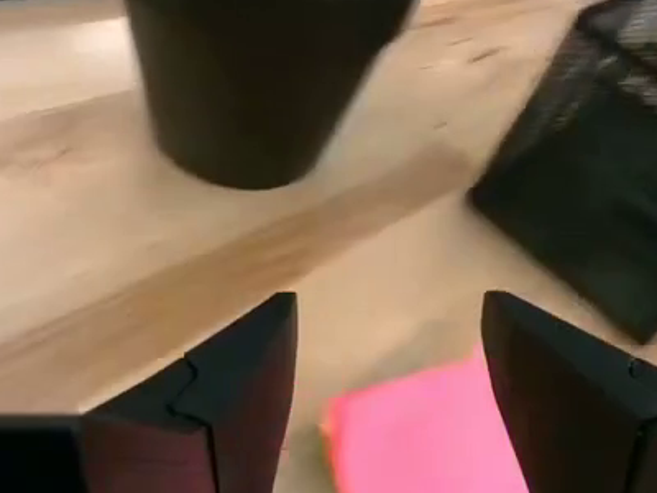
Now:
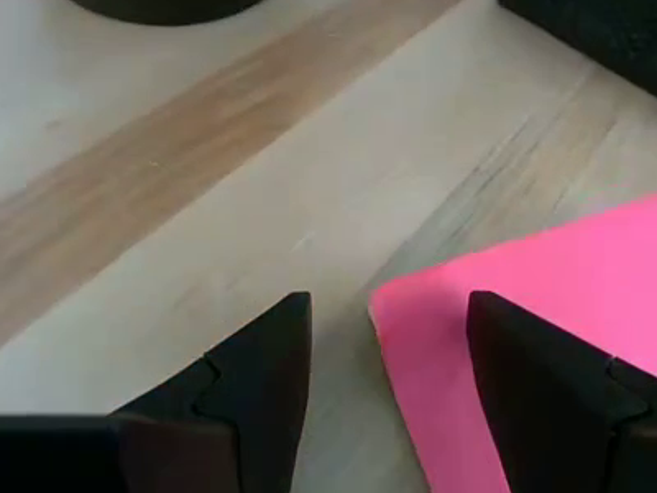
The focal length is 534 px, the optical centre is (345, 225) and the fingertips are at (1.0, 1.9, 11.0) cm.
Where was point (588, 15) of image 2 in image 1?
[528, 222]
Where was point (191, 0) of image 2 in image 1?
[253, 166]
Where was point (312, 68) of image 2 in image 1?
[325, 234]
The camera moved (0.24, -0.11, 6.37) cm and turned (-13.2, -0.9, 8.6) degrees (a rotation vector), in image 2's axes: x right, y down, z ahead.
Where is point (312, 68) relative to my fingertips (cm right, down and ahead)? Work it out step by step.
Match in image 1: (325, 234)
Lens distortion: small
Corrected for the turn = (325, 234) rotated by (13.2, 0.9, -8.6) degrees = (325, 112)
Shift in y = 112 - 68 = 44 px
Pixels from centre = 112 - 225 = -113 px
Depth = (focal length · move down - pixels from centre · move ahead) / shift = (534 · (-0.11) - (-113) · 6.37) / 44 = (-58.74 - (-719.81)) / 44 = 661.07 / 44 = 15.0 cm
Right of the camera = (x - centre x) · depth / focal length = (312 - 345) · 15.0 / 534 = -0.9 cm
Down from the camera = (y - centre y) · depth / focal length = (68 - 225) · 15.0 / 534 = -4.4 cm
From the fingertips = (right, down, depth) - fingertips = (-0.9, -4.4, 15.0) - (1.0, 1.9, 11.0) = (-1.9, -6.3, 4.0) cm
Would closing now pinch that exact spot? no
